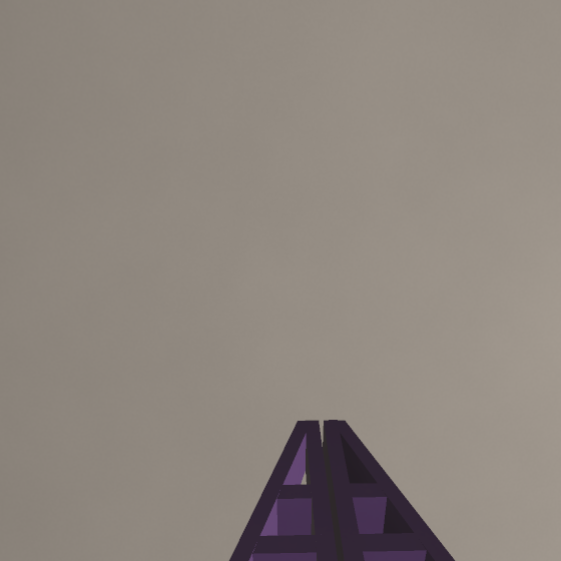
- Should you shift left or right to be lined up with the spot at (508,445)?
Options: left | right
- right
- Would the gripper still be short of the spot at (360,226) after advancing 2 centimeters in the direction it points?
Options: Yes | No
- Yes
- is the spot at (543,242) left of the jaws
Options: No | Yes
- No
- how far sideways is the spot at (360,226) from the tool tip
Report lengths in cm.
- right: 1.3 centimeters
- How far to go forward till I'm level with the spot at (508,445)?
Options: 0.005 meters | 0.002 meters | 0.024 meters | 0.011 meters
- 0.024 meters
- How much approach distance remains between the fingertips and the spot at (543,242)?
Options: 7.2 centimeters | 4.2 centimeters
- 4.2 centimeters
